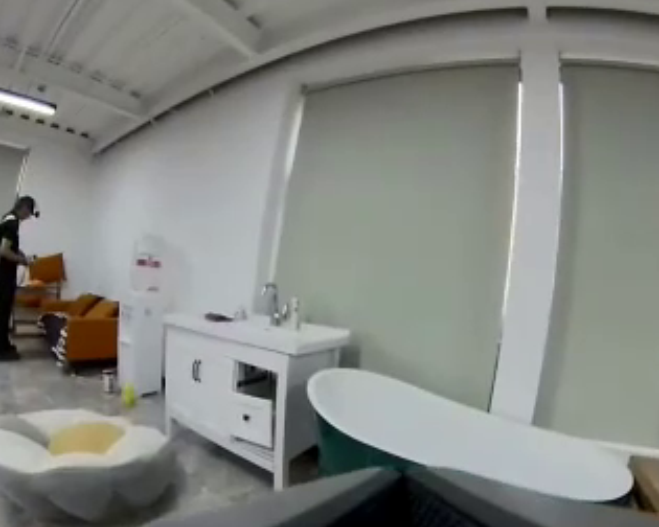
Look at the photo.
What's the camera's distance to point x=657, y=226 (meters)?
1.03
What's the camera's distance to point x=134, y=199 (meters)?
3.30
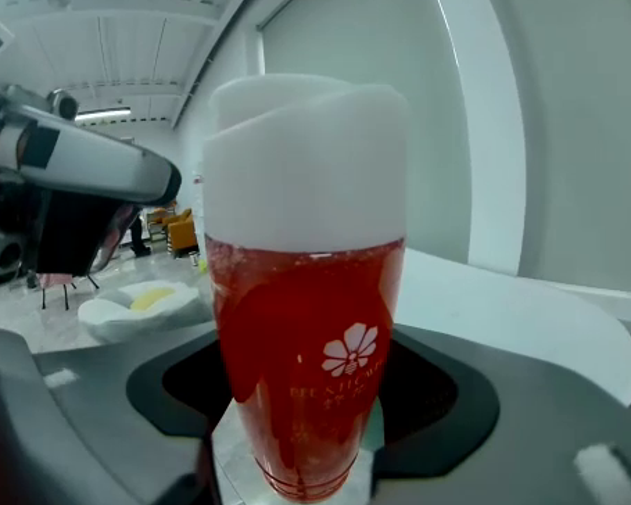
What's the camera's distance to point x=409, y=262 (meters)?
0.84
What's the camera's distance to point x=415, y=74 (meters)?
0.70
